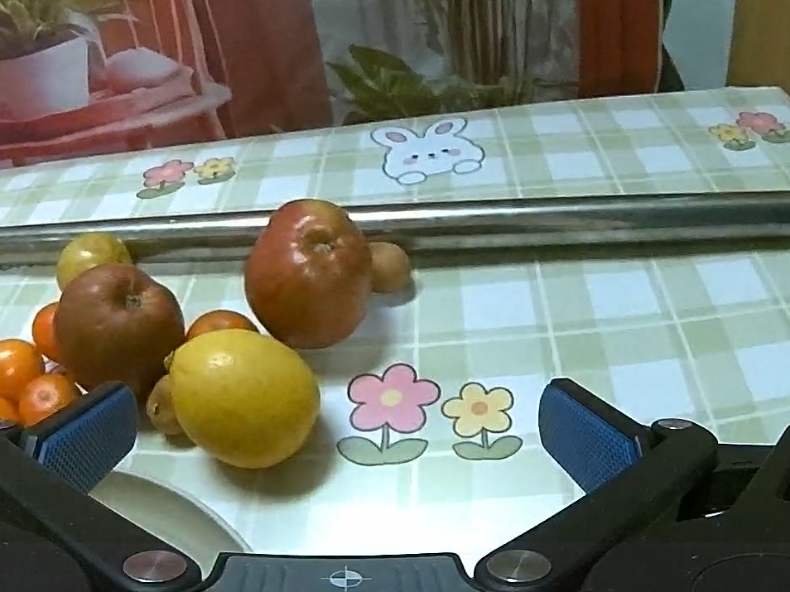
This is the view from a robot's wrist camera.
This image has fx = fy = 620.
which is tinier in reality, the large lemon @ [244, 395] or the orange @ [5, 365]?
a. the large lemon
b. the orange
b

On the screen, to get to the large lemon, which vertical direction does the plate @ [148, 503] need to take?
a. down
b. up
b

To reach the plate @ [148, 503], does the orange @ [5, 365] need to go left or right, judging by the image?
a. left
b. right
b

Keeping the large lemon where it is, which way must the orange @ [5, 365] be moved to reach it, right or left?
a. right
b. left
a

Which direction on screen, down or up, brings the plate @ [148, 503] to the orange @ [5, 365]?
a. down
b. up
b

